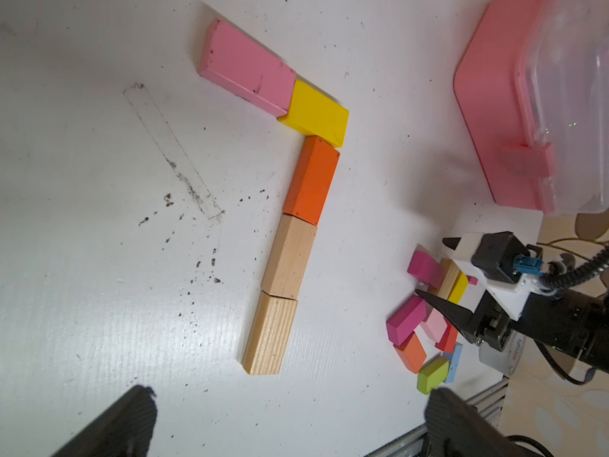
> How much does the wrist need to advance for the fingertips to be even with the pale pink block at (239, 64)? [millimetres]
137 mm in the pointing direction.
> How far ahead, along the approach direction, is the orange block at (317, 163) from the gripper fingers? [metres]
Roughly 0.161 m.
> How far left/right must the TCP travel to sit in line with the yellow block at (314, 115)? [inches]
Around 0.7 in to the right.
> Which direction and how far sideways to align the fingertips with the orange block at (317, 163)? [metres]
Roughly 0.020 m to the right for the orange block at (317, 163).
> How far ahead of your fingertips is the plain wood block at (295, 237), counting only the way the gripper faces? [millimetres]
Still 136 mm.
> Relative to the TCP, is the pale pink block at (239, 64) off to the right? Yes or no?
no
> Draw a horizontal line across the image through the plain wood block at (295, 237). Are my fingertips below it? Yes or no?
Yes.
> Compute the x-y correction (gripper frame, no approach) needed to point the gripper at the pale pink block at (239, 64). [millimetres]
In the end effector's frame, pointing the fingers straight at the pale pink block at (239, 64) calls for a shift of 32 mm to the left and 99 mm up.
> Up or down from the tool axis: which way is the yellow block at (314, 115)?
To aim directly at the yellow block at (314, 115), the end effector must shift, in its own frame, up.
